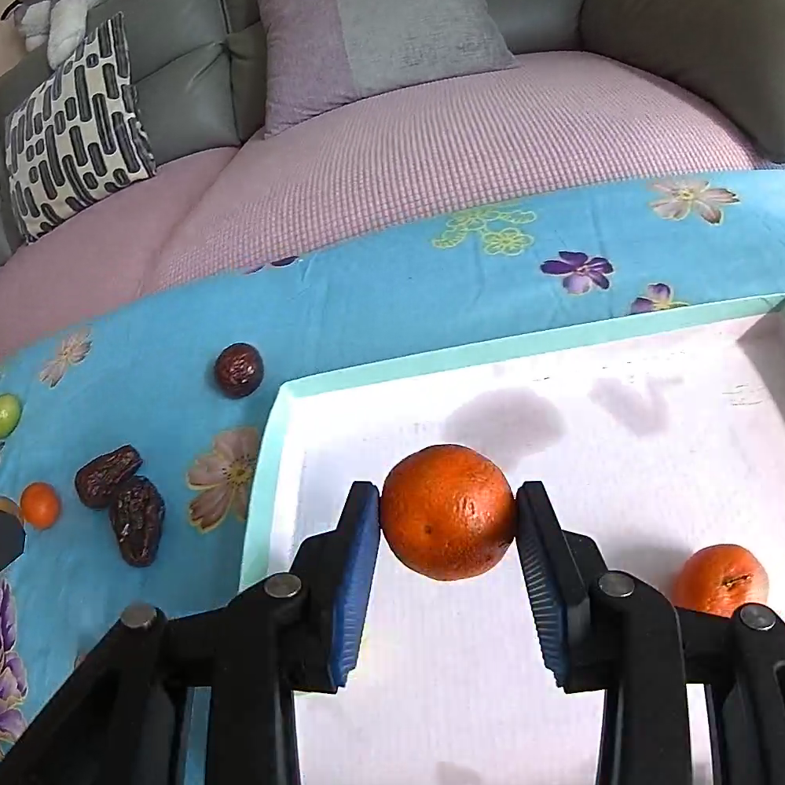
Is the orange @ 446,506's width under 0.52 in?

Nope.

The wrinkled date @ 97,482 or the orange @ 446,506: which one is farther away from the camera?

The wrinkled date.

How far off is the tray from whoever took this picture (inches)?

8.4 in.

